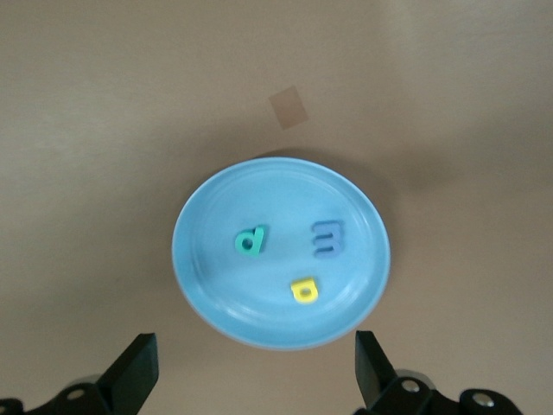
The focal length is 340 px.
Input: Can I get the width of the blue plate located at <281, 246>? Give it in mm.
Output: 196 millimeters
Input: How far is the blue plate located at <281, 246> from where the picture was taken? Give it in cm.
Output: 32 centimeters
